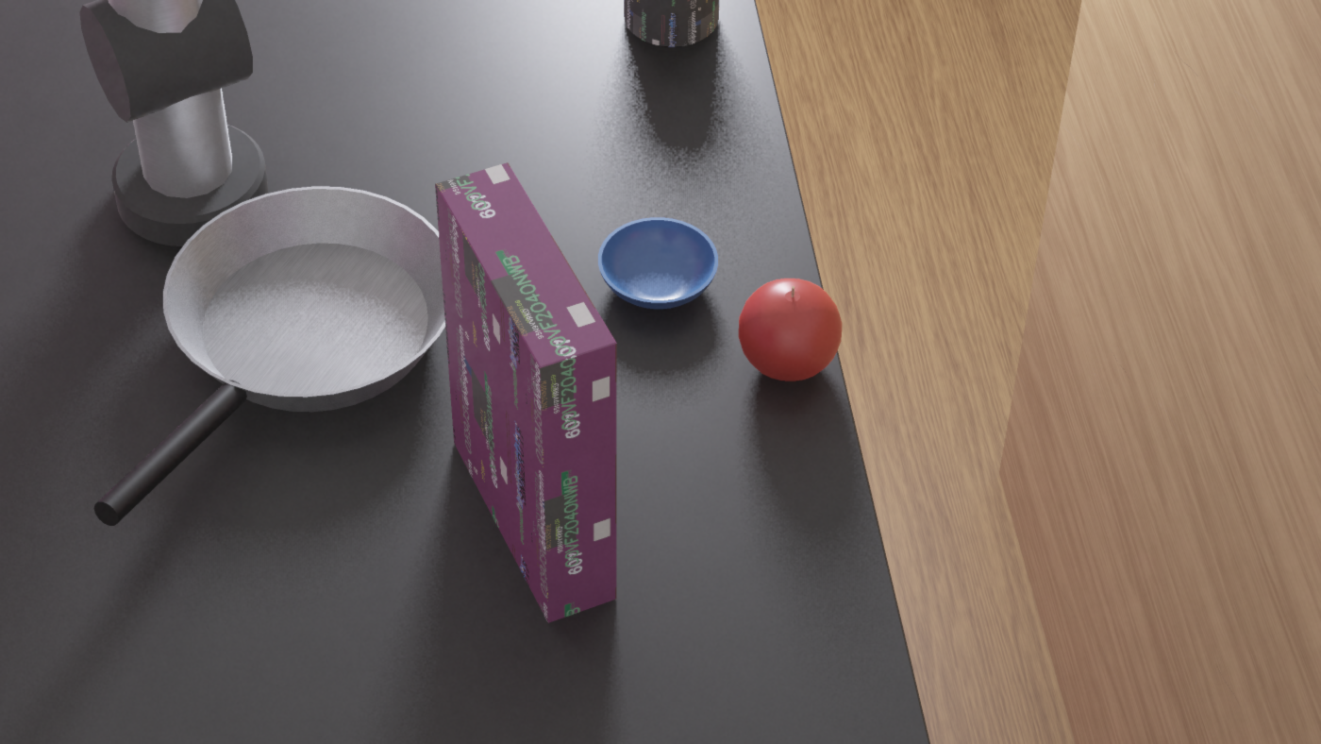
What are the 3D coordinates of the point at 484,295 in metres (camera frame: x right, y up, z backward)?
(-0.123, 0.053, -1.748)

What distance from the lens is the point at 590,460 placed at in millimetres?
1758

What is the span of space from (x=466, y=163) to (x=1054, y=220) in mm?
791

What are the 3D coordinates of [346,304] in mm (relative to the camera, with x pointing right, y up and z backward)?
(-262, 56, -2089)

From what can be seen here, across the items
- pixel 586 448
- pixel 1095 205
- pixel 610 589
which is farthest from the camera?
pixel 1095 205

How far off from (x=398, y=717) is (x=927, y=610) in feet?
4.079

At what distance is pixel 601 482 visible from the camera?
1.782 meters

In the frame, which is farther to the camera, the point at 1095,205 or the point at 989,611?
the point at 989,611

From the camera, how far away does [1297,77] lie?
6.403ft

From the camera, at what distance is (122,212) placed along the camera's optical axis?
7.033ft

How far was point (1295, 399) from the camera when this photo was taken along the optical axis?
6.615 ft

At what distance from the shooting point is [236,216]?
2.108m

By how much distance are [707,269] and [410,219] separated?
25.3cm

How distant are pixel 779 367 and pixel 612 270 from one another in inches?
7.57

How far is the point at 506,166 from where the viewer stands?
1796mm

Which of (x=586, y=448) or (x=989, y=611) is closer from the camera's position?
(x=586, y=448)

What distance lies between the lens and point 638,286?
6.915 ft
